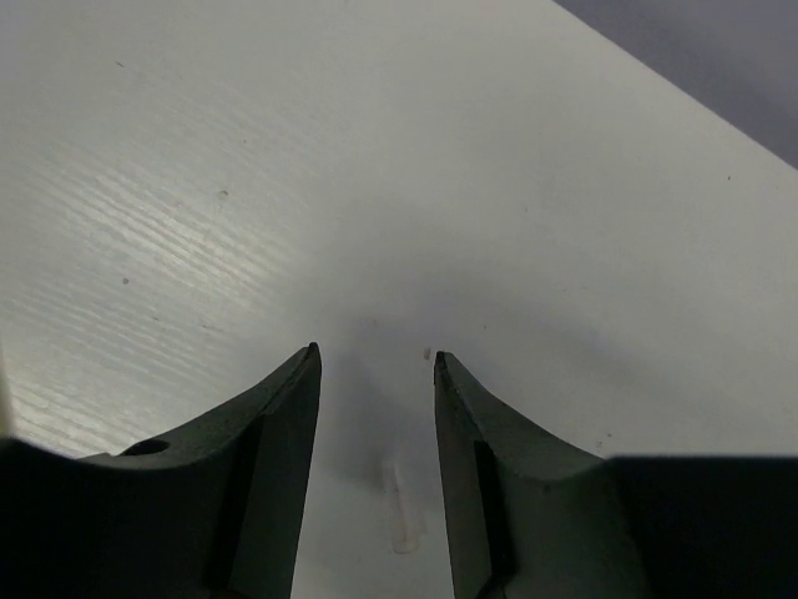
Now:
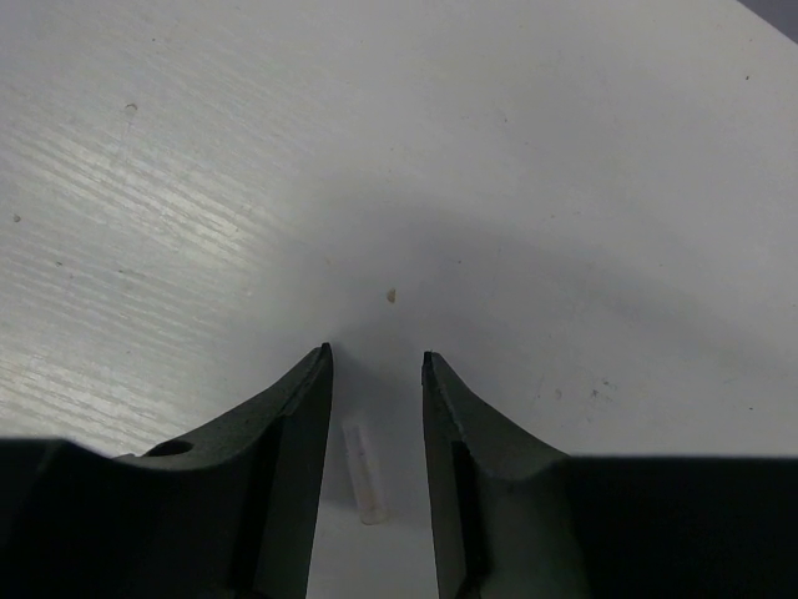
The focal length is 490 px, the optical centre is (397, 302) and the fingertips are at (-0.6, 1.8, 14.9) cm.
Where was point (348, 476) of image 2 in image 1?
[381, 511]
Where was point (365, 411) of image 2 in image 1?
[400, 453]
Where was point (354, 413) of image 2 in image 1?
[390, 456]
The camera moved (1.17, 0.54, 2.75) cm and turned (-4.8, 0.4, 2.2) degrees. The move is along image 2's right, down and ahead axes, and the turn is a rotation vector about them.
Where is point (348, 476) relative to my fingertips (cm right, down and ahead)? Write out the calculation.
In image 1: (381, 511)
Lens distortion: small
Corrected for the turn = (381, 511) rotated by (4.8, -0.4, -2.2) degrees = (385, 465)
Shift in x = 385 - 348 = 37 px
Pixels from centre = 385 - 397 = -12 px
Depth = (focal length * move right - pixels from centre * move ahead) / shift = (490 * 1.17 - (-12) * 2.75) / 37 = (573.3 - (-33)) / 37 = 606.3 / 37 = 16.4 cm
Right of the camera = (x - centre x) * depth / focal length = (348 - 397) * 16.4 / 490 = -1.6 cm
Down from the camera = (y - centre y) * depth / focal length = (476 - 302) * 16.4 / 490 = 5.8 cm
Offset = (right, down, depth) - fingertips = (-1.6, 5.8, 16.4) - (-0.6, 1.8, 14.9) = (-1.0, 4.0, 1.5) cm
Would the fingertips close on that exact spot? no
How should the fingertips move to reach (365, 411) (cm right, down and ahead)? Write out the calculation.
In image 1: (400, 453)
Lens distortion: small
Corrected for the turn = (400, 453) rotated by (4.8, -0.4, -2.2) degrees = (401, 409)
Shift in x = 401 - 365 = 36 px
Pixels from centre = 401 - 397 = 4 px
Depth = (focal length * move right - pixels from centre * move ahead) / shift = (490 * 1.17 - 4 * 2.75) / 36 = (573.3 - 11) / 36 = 562.3 / 36 = 15.6 cm
Right of the camera = (x - centre x) * depth / focal length = (365 - 397) * 15.6 / 490 = -1.0 cm
Down from the camera = (y - centre y) * depth / focal length = (411 - 302) * 15.6 / 490 = 3.5 cm
Offset = (right, down, depth) - fingertips = (-1.0, 3.5, 15.6) - (-0.6, 1.8, 14.9) = (-0.4, 1.7, 0.7) cm
Would the fingertips close on that exact spot? maybe
